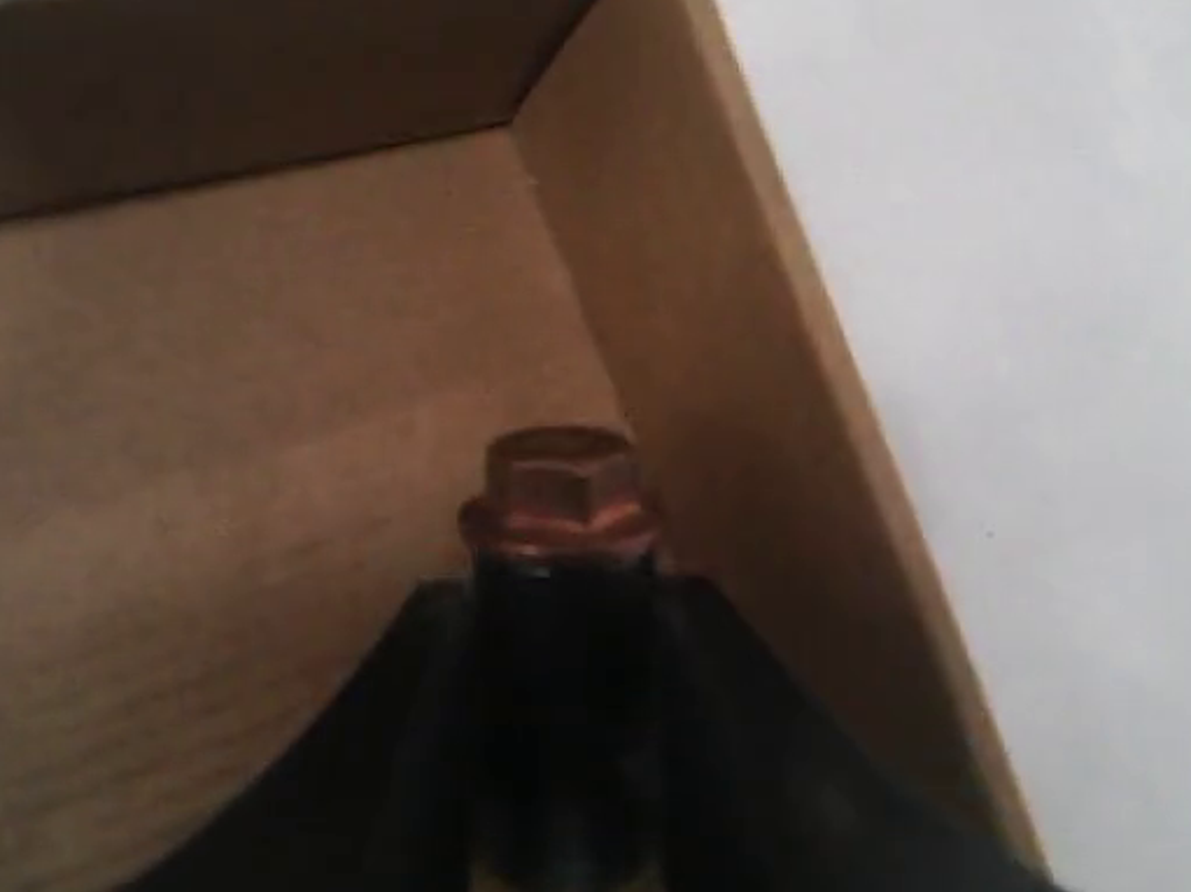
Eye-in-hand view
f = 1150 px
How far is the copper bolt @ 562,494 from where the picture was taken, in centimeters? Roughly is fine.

around 10 cm

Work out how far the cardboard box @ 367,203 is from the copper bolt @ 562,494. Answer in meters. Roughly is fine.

around 0.07 m

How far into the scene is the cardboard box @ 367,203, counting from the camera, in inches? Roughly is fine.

around 6 in

